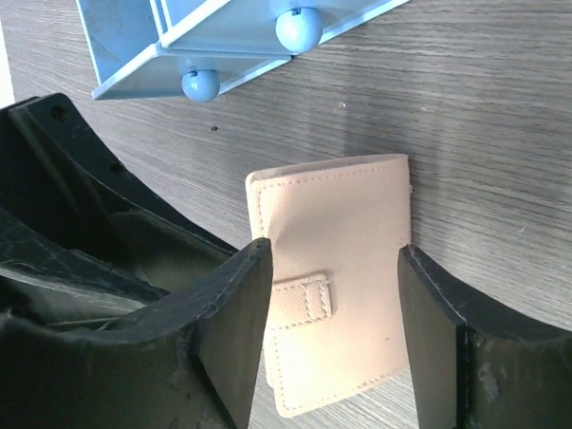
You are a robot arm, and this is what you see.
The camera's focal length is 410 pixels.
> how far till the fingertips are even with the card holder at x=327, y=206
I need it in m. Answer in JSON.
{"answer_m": 0.02}
